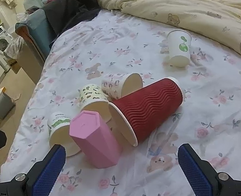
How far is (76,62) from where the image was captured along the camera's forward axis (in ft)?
1.644

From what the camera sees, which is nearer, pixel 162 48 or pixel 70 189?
pixel 70 189

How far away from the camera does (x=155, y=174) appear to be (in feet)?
0.691

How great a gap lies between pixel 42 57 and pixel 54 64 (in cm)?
15.0

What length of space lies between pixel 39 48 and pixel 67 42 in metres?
0.135

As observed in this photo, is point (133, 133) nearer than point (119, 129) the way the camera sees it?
Yes

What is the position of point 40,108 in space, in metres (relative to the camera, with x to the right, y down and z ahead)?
(-0.226, 0.028, 0.384)

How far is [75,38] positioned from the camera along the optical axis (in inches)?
24.83

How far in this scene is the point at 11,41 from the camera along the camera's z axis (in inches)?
88.96

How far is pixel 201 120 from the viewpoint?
0.254 m

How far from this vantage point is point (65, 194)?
0.216m

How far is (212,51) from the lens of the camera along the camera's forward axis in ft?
1.160

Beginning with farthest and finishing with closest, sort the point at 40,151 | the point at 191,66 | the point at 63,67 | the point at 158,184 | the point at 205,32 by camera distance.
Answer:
the point at 63,67, the point at 205,32, the point at 191,66, the point at 40,151, the point at 158,184

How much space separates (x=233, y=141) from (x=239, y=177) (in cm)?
6.9

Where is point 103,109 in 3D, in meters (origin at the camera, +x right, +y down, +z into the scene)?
(-0.032, 0.023, 0.291)

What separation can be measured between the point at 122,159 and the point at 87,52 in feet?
1.343

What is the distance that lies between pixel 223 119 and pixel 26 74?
211.9cm

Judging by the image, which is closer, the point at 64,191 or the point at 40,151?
the point at 64,191

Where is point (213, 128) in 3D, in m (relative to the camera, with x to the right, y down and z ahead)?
(0.171, 0.054, 0.235)

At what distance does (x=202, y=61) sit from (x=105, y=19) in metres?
0.574

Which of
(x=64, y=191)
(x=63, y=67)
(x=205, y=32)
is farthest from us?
(x=63, y=67)

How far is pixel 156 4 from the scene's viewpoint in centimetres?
52.7

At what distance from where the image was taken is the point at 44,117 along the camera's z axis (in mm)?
366
